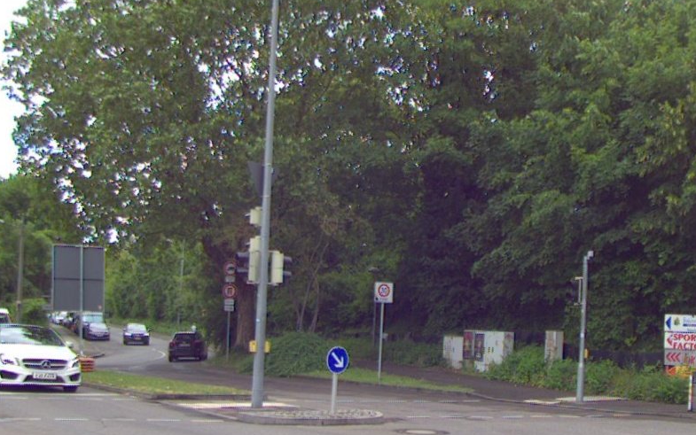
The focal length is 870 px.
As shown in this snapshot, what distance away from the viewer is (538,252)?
25.9 m

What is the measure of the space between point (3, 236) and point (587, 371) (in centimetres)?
5737

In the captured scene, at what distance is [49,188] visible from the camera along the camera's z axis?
3430cm

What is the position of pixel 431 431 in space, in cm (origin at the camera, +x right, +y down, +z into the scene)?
(116, 285, 1187)

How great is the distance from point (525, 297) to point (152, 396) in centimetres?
1850

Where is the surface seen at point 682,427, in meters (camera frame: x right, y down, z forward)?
(5.34, 3.21, 13.73)

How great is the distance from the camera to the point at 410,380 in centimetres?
2392

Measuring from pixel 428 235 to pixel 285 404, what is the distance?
59.5ft

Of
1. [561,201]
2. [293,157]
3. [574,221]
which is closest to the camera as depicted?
[561,201]

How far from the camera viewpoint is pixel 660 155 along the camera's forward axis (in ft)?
70.2

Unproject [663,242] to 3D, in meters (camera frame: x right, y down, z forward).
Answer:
(7.78, 0.61, 21.71)

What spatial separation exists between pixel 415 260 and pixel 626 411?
18.5 meters

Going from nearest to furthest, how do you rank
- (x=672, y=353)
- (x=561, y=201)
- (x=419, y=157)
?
1. (x=672, y=353)
2. (x=561, y=201)
3. (x=419, y=157)

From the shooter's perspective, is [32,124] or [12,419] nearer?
[12,419]

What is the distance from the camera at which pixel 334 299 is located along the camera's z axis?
1891 inches

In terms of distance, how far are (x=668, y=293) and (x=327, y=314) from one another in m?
27.5

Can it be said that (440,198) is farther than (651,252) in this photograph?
Yes

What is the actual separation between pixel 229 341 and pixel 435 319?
9555 millimetres

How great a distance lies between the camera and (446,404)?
17.4m

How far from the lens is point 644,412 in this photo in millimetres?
16762

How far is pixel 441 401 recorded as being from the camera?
18125 millimetres

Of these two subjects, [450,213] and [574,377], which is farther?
[450,213]

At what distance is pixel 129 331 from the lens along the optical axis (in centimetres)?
6319
